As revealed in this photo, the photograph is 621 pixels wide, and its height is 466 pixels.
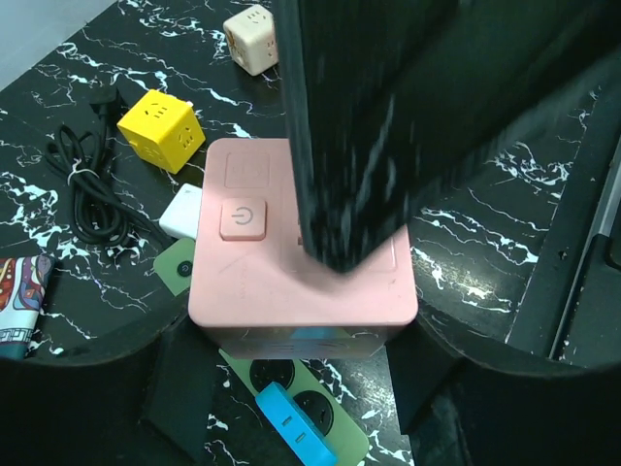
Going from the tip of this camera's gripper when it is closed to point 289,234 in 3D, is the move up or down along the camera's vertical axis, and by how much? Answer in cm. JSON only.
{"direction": "up", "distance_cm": 2.0}

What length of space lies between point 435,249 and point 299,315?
0.313 m

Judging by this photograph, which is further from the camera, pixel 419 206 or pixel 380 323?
pixel 380 323

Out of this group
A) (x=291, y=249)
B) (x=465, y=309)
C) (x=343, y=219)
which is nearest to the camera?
(x=343, y=219)

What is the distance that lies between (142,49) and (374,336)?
23.48 inches

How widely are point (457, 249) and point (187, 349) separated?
33.4cm

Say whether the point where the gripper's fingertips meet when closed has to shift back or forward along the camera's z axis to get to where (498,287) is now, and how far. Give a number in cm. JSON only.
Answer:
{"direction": "forward", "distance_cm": 20.9}

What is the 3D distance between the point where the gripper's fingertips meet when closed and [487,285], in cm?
27.2

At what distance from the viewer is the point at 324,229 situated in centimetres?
7.9

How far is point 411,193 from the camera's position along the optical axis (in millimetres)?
72

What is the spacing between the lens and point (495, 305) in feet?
1.151

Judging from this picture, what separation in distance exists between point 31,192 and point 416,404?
0.501 m

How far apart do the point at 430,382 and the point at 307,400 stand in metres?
0.226

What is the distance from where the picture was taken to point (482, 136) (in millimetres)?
63

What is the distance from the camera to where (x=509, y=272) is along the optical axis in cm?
36.5

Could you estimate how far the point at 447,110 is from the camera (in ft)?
0.202

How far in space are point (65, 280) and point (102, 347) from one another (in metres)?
0.375

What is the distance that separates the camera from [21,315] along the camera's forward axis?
35.8 centimetres

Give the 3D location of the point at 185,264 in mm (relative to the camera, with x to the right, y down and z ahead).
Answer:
(-118, 26, 353)

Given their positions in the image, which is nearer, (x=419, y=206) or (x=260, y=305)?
(x=419, y=206)

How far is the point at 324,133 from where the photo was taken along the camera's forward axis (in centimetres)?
6.6

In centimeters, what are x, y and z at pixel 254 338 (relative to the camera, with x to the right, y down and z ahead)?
(-1.6, 2.9, 10.6)

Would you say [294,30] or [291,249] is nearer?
[294,30]

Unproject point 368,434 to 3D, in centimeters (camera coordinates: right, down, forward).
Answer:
(4.6, 16.3, 30.9)

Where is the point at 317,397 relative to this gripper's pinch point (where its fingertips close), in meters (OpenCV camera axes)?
(0.007, 0.107, 0.147)

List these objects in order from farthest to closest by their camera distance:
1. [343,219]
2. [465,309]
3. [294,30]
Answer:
[465,309] → [343,219] → [294,30]

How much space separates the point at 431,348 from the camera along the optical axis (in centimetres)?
9.0
